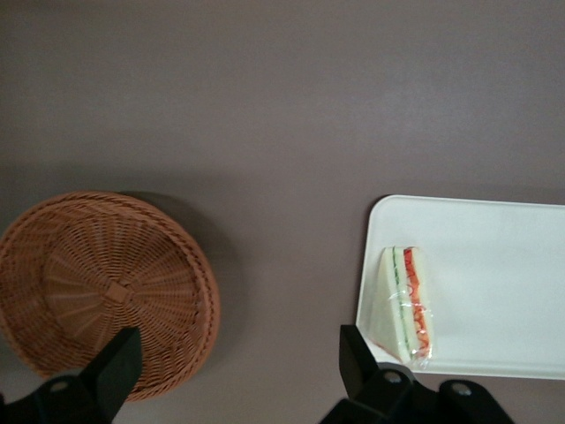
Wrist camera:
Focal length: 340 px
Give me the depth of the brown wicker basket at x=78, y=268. Somewhere near 0.462 m.
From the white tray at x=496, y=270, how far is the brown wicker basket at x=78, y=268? About 0.581 m.
